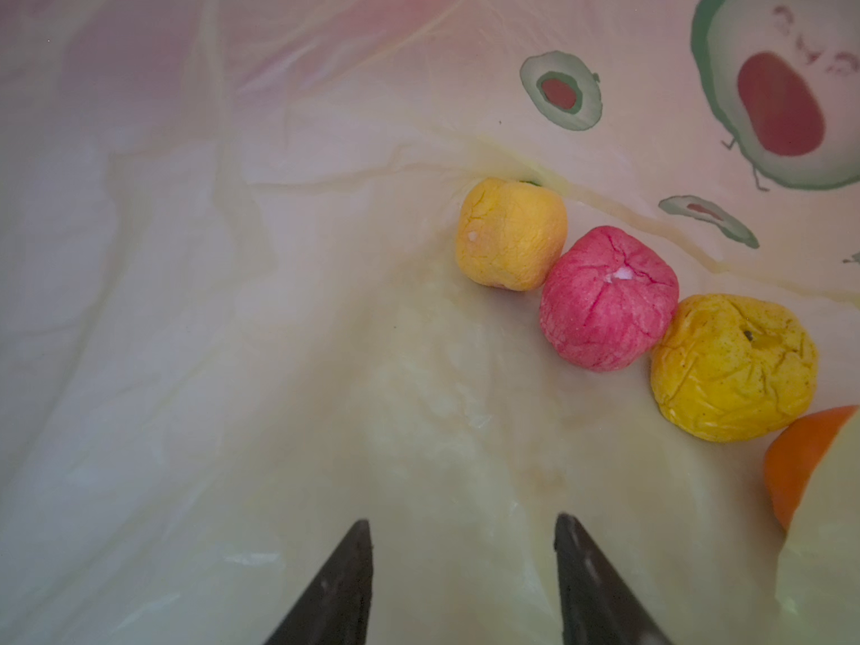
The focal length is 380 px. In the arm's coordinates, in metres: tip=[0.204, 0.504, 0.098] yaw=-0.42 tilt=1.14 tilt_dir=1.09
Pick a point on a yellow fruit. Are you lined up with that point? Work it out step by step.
Yellow fruit: at (734, 360)
Going straight down, the gripper lands at: (433, 585)
Offset right in the image ≈ 0.126 m
Offset up in the image ≈ 0.077 m
Image right, in the arm's axes = (cos(yaw), sin(yaw)) = (cos(-0.42), sin(-0.42)) = (0.913, -0.408)
Image up, in the arm's axes = (-sin(yaw), cos(yaw)) = (0.408, 0.913)
Move = offset right × image right + offset up × image up = 0.126 × (0.913, -0.408) + 0.077 × (0.408, 0.913) = (0.146, 0.019) m
New position = tip + move = (0.204, 0.504) + (0.146, 0.019) = (0.350, 0.523) m
Length of the move = √(0.146² + 0.019²) = 0.147 m
Lined up (within 0.02 m)? 0.147 ≥ 0.02, so no
